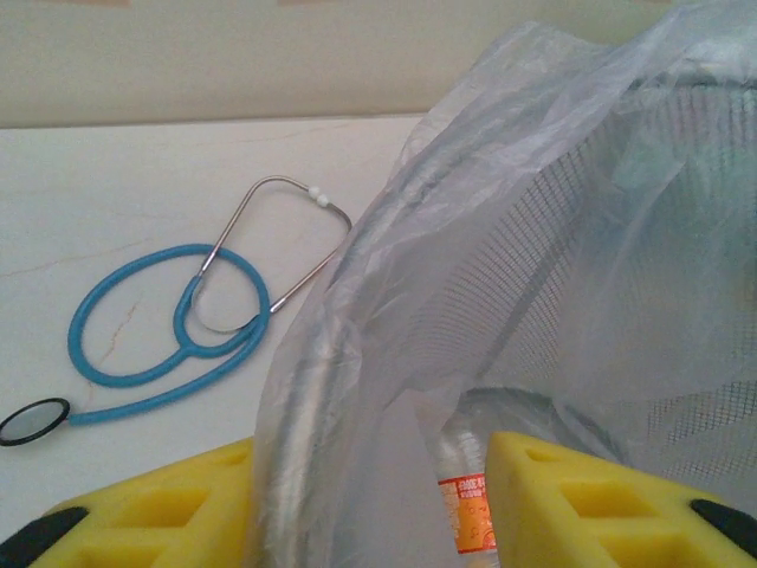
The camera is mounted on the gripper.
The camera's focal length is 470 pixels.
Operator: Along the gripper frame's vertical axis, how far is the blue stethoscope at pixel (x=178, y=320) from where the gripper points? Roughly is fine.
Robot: You'd move 120 millimeters down.
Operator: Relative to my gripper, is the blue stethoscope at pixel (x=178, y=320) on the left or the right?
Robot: Confirmed: left.
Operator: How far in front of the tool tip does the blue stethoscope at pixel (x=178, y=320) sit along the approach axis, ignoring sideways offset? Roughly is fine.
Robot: Around 260 millimeters forward.
